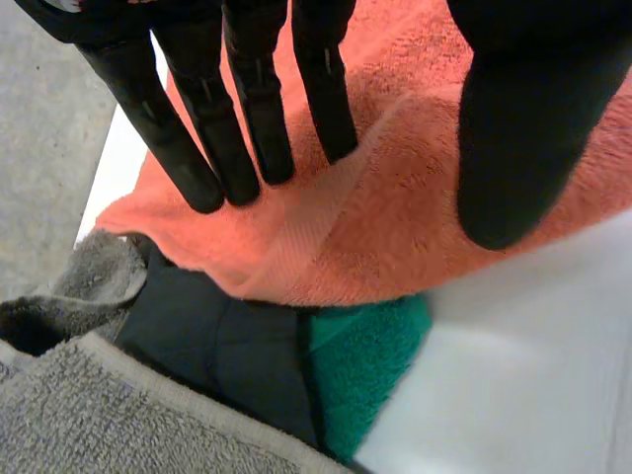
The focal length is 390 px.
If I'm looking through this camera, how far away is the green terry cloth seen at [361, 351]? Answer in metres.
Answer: about 0.146 m
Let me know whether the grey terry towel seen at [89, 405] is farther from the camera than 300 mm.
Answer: no
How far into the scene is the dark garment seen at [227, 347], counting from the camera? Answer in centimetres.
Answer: about 15.4 cm
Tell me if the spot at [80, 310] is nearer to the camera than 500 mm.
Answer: yes
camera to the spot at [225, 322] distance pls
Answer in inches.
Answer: about 6.3 in
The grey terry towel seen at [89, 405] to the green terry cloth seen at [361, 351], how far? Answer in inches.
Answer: about 4.0 in
